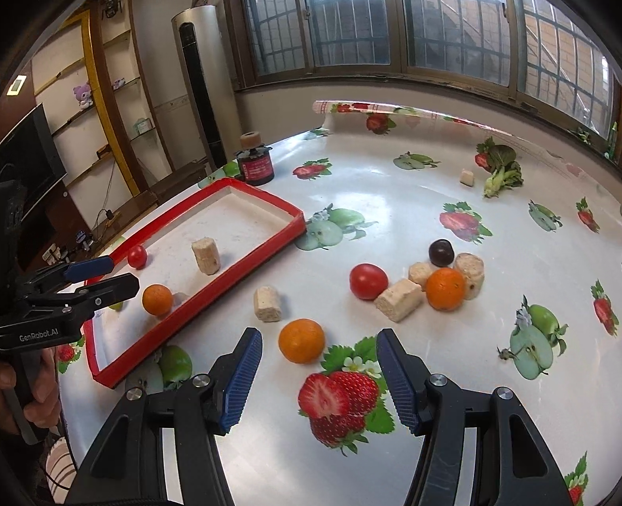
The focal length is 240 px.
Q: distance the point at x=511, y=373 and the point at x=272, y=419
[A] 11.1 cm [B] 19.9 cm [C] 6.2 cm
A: [B]
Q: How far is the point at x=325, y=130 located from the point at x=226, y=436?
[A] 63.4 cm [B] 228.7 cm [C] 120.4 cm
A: [A]
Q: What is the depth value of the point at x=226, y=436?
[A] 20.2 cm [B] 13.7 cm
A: [B]
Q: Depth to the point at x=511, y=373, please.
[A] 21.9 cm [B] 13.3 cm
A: [B]
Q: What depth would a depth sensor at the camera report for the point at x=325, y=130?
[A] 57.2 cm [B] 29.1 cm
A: [A]
